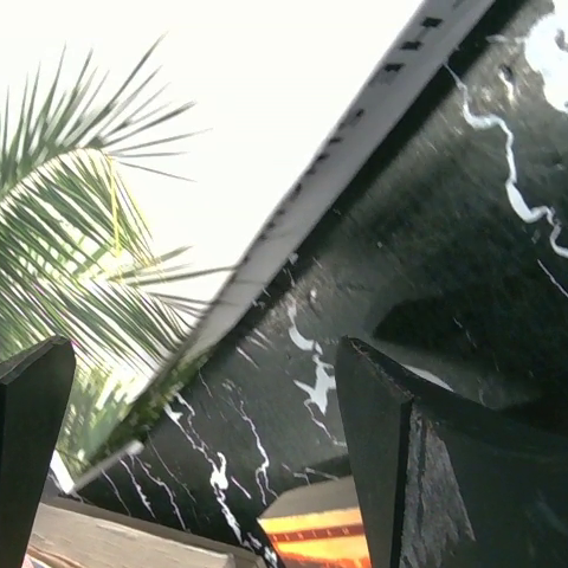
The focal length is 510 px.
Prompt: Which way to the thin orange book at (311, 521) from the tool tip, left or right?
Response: The answer is right.

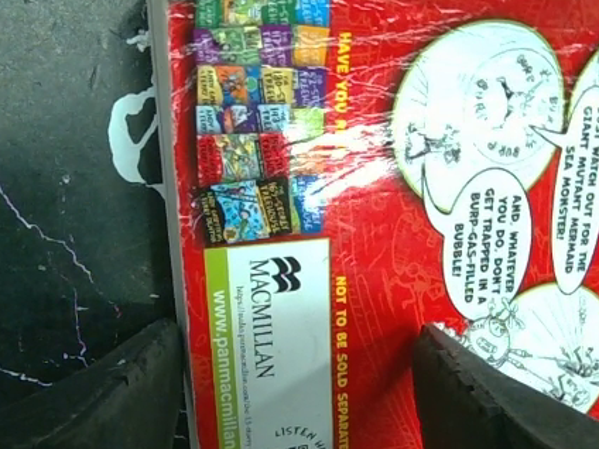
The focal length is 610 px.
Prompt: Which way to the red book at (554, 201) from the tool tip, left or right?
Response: The answer is right.

